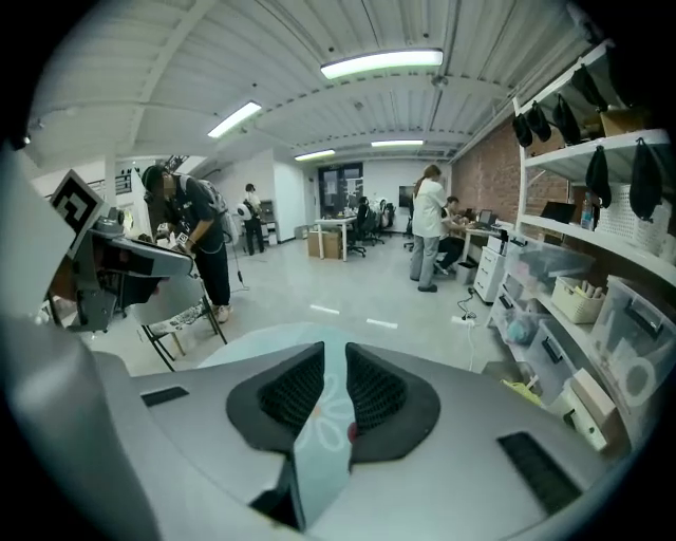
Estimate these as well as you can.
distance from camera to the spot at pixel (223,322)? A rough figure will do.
~54 in
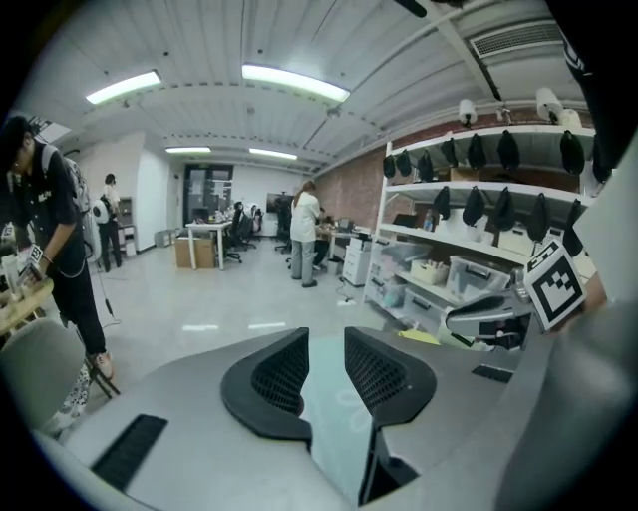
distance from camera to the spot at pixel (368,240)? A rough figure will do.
~89 in
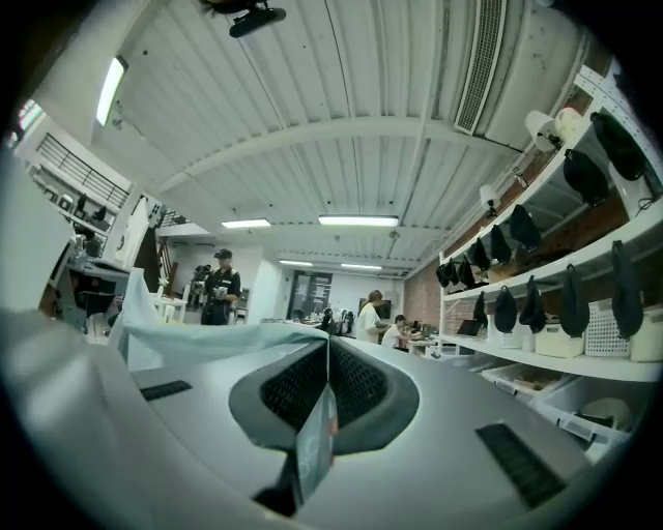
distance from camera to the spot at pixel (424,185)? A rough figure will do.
~72 in
